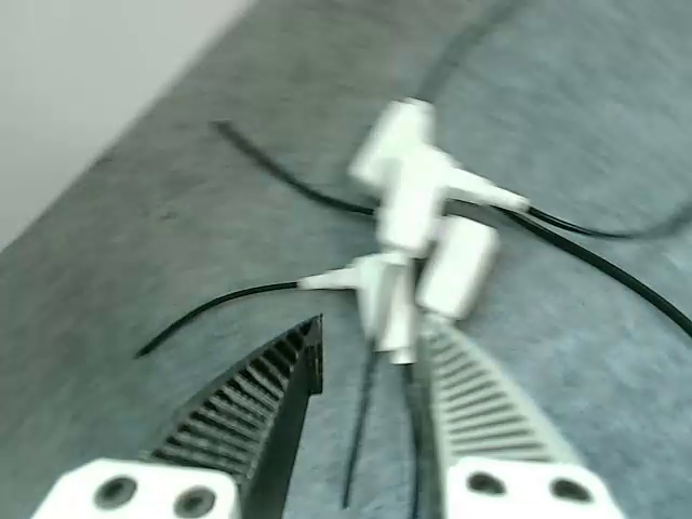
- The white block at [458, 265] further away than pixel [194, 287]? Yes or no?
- no
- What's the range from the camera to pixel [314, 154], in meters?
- 0.305 meters.
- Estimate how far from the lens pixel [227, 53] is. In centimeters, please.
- About 33.3 centimeters.
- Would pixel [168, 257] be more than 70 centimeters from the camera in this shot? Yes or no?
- no
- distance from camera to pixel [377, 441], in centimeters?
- Around 26.2 centimeters.
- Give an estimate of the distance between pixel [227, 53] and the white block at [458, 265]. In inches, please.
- I'd say 8.3 inches.
